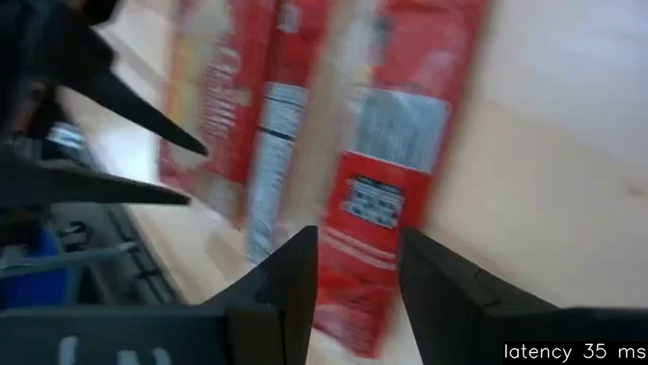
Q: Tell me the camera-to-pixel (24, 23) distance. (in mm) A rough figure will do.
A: 136
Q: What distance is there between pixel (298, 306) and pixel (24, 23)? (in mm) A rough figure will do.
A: 165
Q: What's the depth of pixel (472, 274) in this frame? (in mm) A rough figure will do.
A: 71
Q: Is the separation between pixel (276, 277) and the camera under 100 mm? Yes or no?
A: yes
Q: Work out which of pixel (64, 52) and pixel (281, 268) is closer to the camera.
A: pixel (281, 268)
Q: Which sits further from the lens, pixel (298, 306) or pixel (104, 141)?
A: pixel (104, 141)
